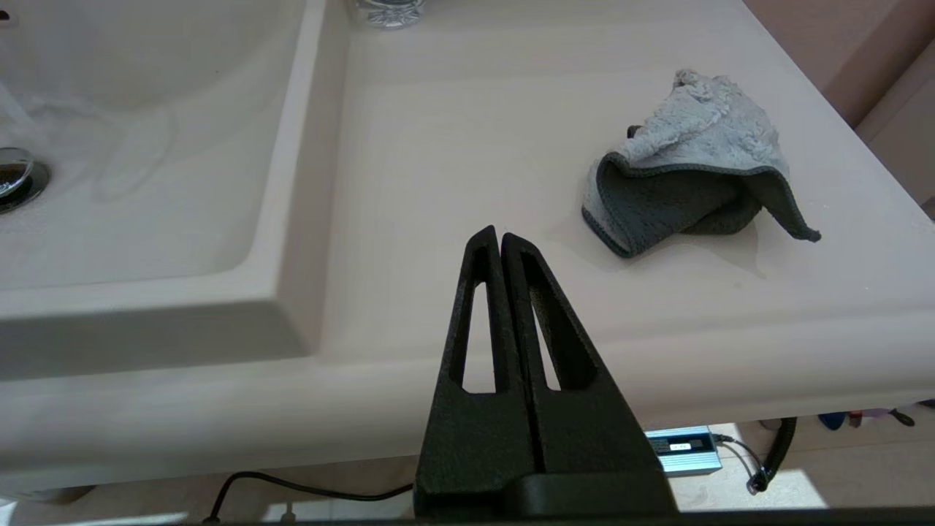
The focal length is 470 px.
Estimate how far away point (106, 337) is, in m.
0.210
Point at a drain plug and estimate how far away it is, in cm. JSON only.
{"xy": [24, 174], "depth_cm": 37.6}
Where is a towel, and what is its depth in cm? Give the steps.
Pixel: (692, 174)
Edges: (688, 70), (702, 233)
Apparent size = √((702 − 688)² + (233 − 70)²) = 164 px
Real size ≈ 9.3 cm
Distance = focal length × real size ÷ apparent size = 470 × 9.3 ÷ 164 = 26.7 cm
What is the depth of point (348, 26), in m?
0.387
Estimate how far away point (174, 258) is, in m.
0.302
